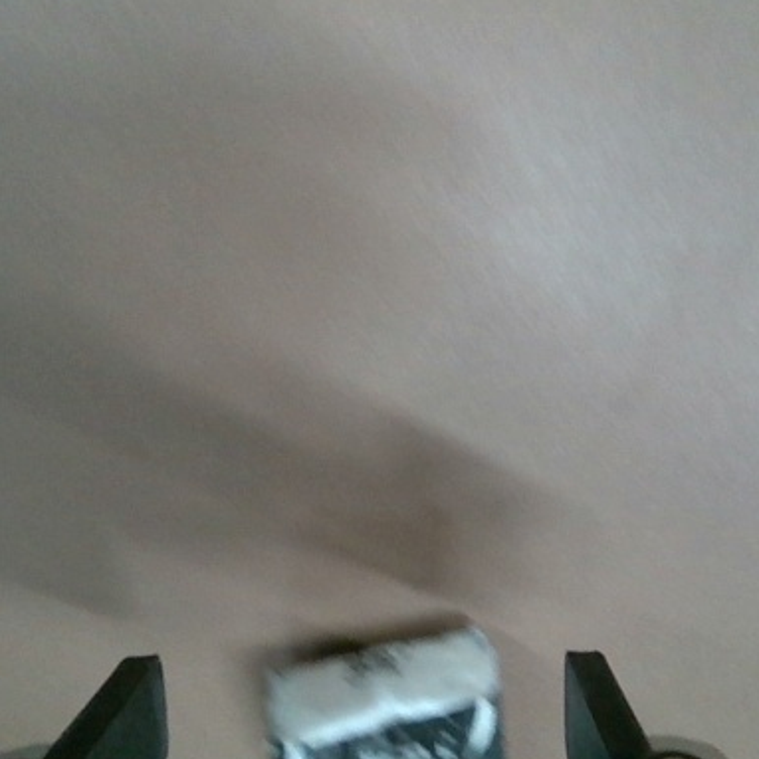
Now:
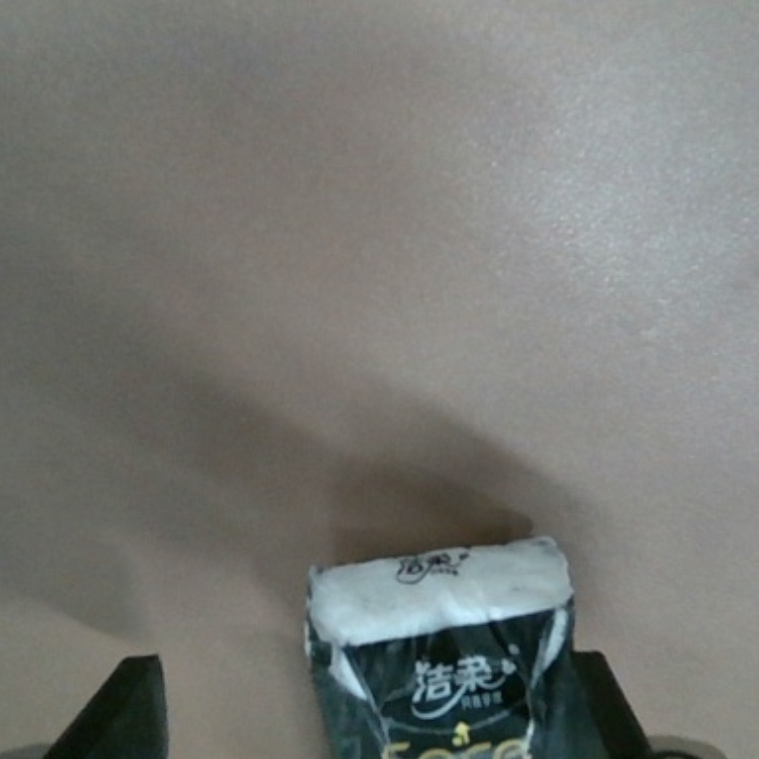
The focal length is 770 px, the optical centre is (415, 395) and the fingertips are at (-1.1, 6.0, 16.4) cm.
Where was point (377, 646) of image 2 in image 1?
[328, 745]
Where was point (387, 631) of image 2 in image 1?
[337, 731]
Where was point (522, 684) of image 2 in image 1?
out of view
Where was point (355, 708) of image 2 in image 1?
out of view
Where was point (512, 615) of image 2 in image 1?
[445, 708]
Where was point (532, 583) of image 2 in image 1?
[461, 677]
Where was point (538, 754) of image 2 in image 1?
out of view
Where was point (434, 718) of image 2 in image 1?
out of view
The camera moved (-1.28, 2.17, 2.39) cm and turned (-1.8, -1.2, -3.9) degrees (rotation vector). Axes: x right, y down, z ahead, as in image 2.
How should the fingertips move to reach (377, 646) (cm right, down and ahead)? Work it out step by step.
Same point in image 1: (328, 745)
Lens distortion: small
With the camera's turn undone = (328, 745) rotated by (1.8, 1.2, 3.9) degrees = (323, 709)
Shift in y = 709 − 646 = 63 px
Pixels from centre = 709 − 395 = 314 px
Depth = (focal length × move down − pixels from centre × move ahead) ÷ shift = (770 × 2.17 − 314 × 2.39) ÷ 63 = (1670.9 − 750.46) ÷ 63 = 920.44 ÷ 63 = 14.6 cm
Right of the camera = (x − centre x) × depth ÷ focal length = (377 − 415) × 14.6 ÷ 770 = -0.7 cm
Down from the camera = (y − centre y) × depth ÷ focal length = (646 − 395) × 14.6 ÷ 770 = 4.8 cm
From the fingertips = (right, down, depth) − fingertips = (-0.7, 4.8, 14.6) − (-1.1, 6.0, 16.4) = (0.4, -1.2, -1.8) cm
If I closed now, would that point be between the fingertips? maybe
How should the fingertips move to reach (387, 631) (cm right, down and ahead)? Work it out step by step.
Same point in image 1: (337, 731)
Lens distortion: small
With the camera's turn undone = (337, 731) rotated by (1.8, 1.2, 3.9) degrees = (333, 696)
Shift in y = 696 − 631 = 65 px
Pixels from centre = 696 − 395 = 301 px
Depth = (focal length × move down − pixels from centre × move ahead) ÷ shift = (770 × 2.17 − 301 × 2.39) ÷ 65 = (1670.9 − 719.39) ÷ 65 = 951.51 ÷ 65 = 14.6 cm
Right of the camera = (x − centre x) × depth ÷ focal length = (387 − 415) × 14.6 ÷ 770 = -0.5 cm
Down from the camera = (y − centre y) × depth ÷ focal length = (631 − 395) × 14.6 ÷ 770 = 4.5 cm
From the fingertips = (right, down, depth) − fingertips = (-0.5, 4.5, 14.6) − (-1.1, 6.0, 16.4) = (0.6, -1.5, -1.8) cm
If I closed now, would that point be between the fingertips? maybe
